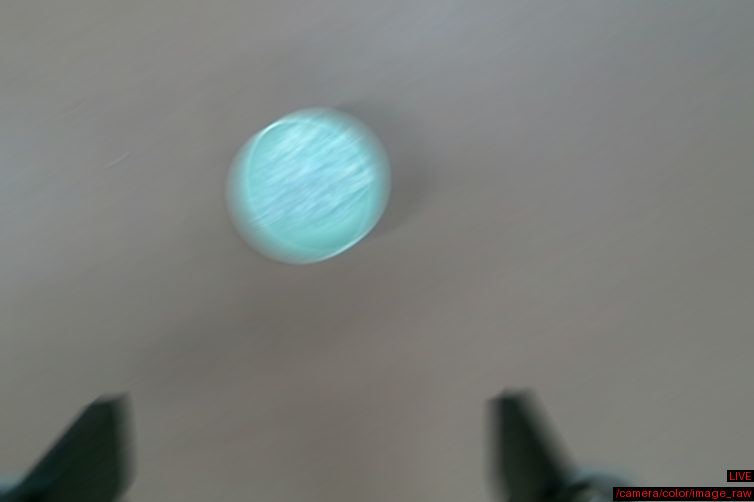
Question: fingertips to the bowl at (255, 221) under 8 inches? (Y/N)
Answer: N

